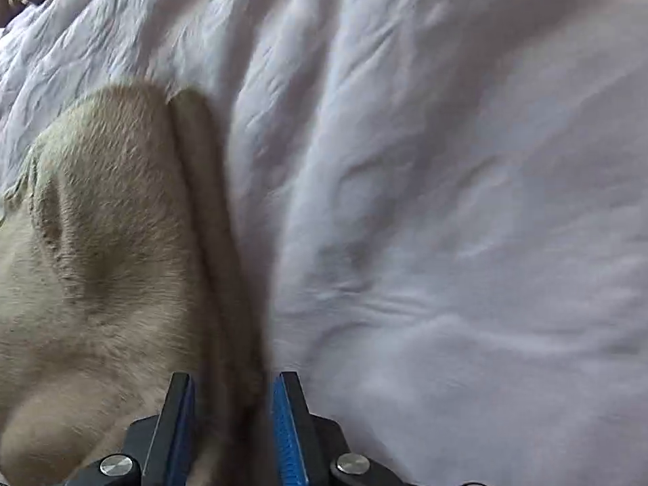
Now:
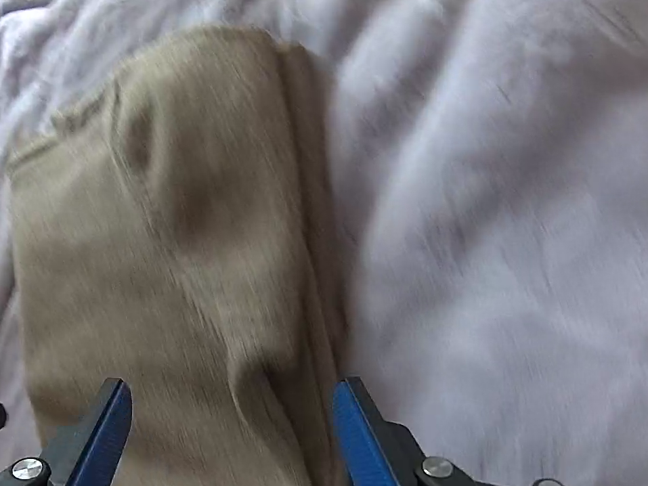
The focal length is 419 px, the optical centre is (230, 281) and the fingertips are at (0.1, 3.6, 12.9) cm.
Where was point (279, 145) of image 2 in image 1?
[170, 198]
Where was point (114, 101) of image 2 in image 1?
[33, 177]
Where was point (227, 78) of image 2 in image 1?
[117, 138]
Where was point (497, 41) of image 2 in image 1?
[371, 27]
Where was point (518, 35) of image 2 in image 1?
[391, 13]
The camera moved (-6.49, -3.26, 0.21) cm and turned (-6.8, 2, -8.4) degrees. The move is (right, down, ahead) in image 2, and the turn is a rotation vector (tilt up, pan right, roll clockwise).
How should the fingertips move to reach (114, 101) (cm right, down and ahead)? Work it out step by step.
Match in image 1: (33, 177)
Lens distortion: too large to triangulate
Estimated depth ~ 22.8 cm
Right of the camera ~ -7.0 cm
Down from the camera ~ -10.8 cm
From the fingertips = (right, down, depth) - fingertips = (-7.0, -10.8, 22.8) - (0.1, 3.6, 12.9) = (-7.1, -14.4, 9.9) cm
Between the fingers? no
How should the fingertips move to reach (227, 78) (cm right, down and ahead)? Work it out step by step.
Match in image 1: (117, 138)
Lens distortion: too large to triangulate
Estimated depth ~ 18.2 cm
Right of the camera ~ -0.1 cm
Down from the camera ~ -9.6 cm
From the fingertips = (right, down, depth) - fingertips = (-0.1, -9.6, 18.2) - (0.1, 3.6, 12.9) = (-0.2, -13.2, 5.3) cm
Between the fingers? no
